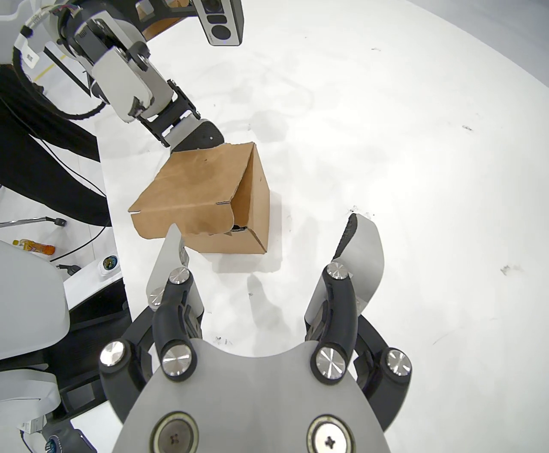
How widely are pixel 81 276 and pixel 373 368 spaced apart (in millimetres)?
916

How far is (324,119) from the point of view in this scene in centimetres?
25.8

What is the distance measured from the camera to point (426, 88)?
0.777ft

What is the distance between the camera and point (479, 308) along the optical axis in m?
0.159

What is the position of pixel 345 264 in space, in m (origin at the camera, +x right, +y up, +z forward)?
(0.035, -0.017, 0.084)

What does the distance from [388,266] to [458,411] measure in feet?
0.403

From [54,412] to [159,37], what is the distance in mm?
1114

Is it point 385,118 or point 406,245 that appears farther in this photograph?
point 385,118

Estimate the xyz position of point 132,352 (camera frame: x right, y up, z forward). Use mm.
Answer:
(-45, -45, 73)

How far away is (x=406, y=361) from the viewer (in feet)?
0.224

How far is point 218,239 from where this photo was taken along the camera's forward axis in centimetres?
18.6

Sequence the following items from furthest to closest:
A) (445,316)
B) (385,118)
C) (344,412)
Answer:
(385,118) → (445,316) → (344,412)

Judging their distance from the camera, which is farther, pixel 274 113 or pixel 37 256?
pixel 37 256

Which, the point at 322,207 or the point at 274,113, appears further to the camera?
the point at 274,113

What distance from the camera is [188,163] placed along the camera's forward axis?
0.182 metres

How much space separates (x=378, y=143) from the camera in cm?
23.0

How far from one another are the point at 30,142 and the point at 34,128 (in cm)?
14.9

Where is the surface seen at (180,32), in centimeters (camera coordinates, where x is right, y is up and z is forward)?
(-16.7, 41.3, 41.9)

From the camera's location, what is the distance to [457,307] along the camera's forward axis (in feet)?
0.538

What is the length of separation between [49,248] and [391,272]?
173.5cm

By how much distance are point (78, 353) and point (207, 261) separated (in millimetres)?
615

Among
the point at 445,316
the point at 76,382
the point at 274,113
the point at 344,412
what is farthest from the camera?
the point at 76,382

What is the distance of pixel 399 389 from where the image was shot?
61 mm
